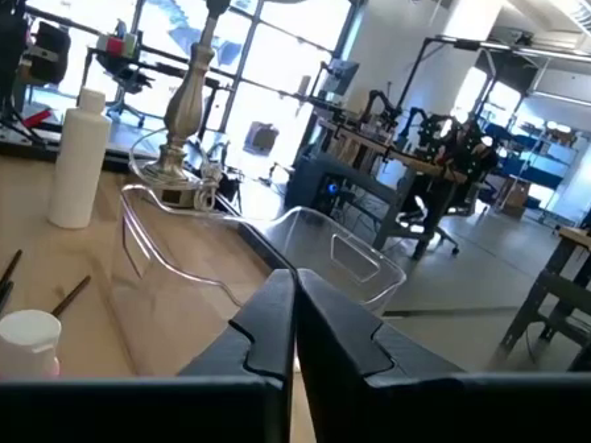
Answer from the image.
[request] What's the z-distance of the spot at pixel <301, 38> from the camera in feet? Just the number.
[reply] 15.4
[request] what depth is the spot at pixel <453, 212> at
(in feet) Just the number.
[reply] 13.5
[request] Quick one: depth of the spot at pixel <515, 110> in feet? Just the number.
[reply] 17.7
